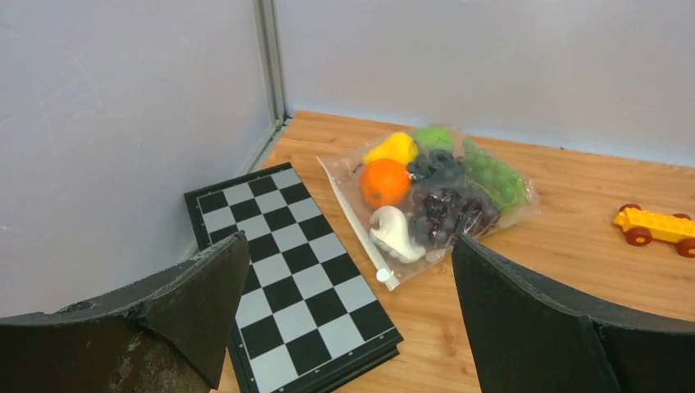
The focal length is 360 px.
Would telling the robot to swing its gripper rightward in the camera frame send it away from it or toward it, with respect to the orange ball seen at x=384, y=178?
toward it
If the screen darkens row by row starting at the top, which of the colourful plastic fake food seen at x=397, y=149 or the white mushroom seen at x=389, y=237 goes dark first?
the colourful plastic fake food
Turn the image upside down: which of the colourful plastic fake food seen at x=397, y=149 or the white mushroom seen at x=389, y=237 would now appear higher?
the white mushroom
